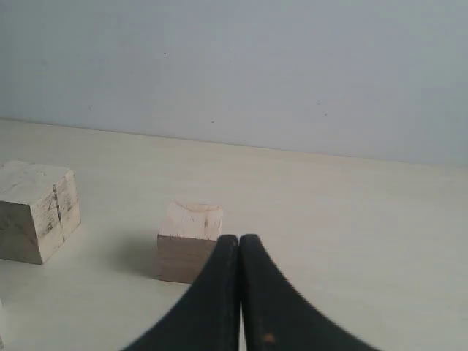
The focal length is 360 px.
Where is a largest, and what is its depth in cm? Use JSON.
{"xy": [36, 210], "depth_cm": 37.0}
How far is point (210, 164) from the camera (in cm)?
63.1
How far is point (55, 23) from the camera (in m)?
0.652
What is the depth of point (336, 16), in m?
0.597
